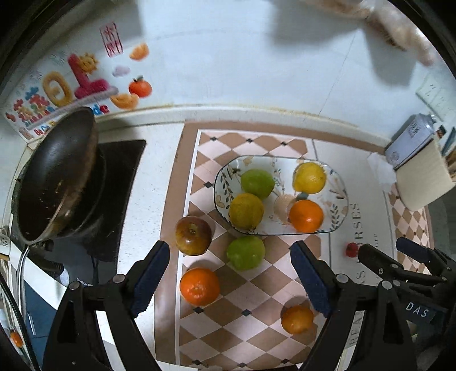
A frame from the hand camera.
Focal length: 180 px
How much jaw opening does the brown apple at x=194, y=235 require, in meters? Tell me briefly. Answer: In reality, the brown apple at x=194, y=235 is 0.059 m wide.
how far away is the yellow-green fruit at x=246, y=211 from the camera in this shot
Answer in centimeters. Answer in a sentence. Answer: From the viewpoint of this photo, the yellow-green fruit at x=246, y=211 is 26.0 cm away.
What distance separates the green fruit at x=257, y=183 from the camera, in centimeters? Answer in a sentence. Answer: The range from the camera to the green fruit at x=257, y=183 is 28.6 cm.
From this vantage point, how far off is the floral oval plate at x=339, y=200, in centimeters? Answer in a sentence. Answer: From the viewpoint of this photo, the floral oval plate at x=339, y=200 is 31.6 cm away.
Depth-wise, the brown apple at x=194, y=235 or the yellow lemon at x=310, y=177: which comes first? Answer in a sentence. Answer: Comparing the brown apple at x=194, y=235 and the yellow lemon at x=310, y=177, the smaller distance from the camera belongs to the brown apple.
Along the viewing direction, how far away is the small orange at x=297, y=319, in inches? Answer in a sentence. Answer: The small orange at x=297, y=319 appears at a camera distance of 8.1 in.
